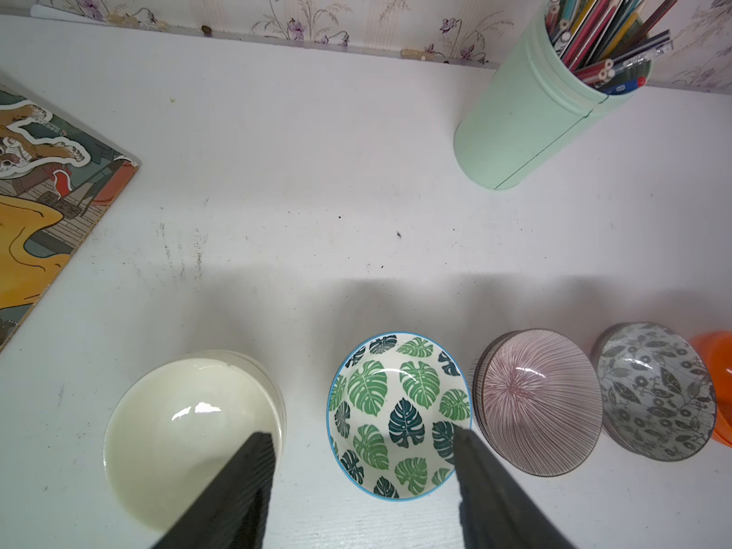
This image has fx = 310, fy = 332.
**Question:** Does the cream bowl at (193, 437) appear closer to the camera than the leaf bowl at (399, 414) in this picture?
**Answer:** Yes

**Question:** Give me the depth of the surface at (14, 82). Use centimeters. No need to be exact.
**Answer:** 31 centimeters

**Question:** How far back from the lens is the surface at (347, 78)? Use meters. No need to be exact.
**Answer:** 0.38 meters

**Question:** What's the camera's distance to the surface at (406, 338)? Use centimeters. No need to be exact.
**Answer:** 27 centimeters

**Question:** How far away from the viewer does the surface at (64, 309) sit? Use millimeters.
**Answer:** 285 millimeters

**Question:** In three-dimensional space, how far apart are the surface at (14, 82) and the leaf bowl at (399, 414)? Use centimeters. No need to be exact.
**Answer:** 50 centimeters

